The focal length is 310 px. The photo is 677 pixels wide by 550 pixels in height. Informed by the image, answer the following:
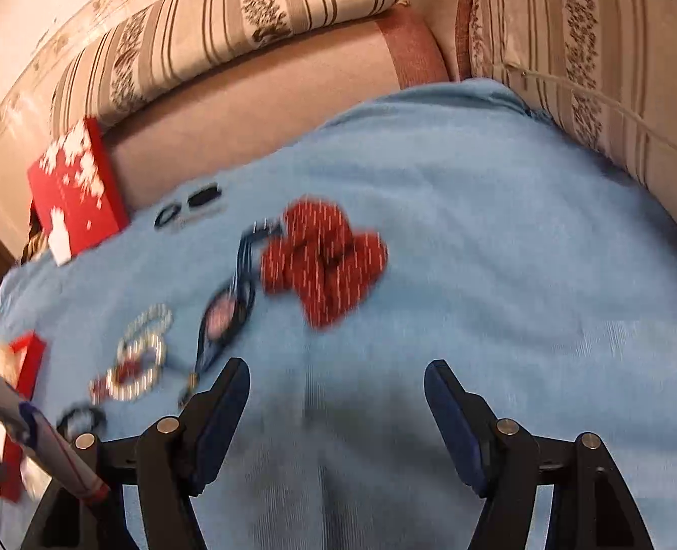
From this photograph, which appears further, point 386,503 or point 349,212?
point 349,212

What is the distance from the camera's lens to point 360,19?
0.39 m

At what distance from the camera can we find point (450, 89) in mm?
374

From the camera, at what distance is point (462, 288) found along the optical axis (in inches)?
7.42

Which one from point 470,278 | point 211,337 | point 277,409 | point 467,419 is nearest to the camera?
point 467,419

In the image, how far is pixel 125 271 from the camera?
1.095 feet

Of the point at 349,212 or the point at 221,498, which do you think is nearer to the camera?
the point at 221,498

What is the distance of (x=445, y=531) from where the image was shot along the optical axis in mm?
97

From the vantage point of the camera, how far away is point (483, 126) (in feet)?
1.06

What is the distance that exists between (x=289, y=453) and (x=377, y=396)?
60 mm

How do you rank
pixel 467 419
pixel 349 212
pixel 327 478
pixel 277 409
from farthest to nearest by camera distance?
pixel 349 212, pixel 277 409, pixel 327 478, pixel 467 419

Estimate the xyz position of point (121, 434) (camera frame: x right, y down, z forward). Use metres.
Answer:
(-0.178, 0.130, 0.182)

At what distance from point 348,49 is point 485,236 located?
0.40 meters

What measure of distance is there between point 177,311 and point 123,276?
0.15 meters

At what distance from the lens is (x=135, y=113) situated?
0.43 m

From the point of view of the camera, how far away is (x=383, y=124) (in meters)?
0.40

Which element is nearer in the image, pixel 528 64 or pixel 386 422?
pixel 386 422

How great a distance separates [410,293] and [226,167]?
0.44m

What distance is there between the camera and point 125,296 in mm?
295

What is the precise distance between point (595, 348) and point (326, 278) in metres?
0.17

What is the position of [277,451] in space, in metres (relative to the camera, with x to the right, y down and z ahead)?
(-0.035, 0.100, 0.152)

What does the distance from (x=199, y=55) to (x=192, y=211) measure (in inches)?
10.05

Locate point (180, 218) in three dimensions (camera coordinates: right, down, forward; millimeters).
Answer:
(-215, -78, 379)
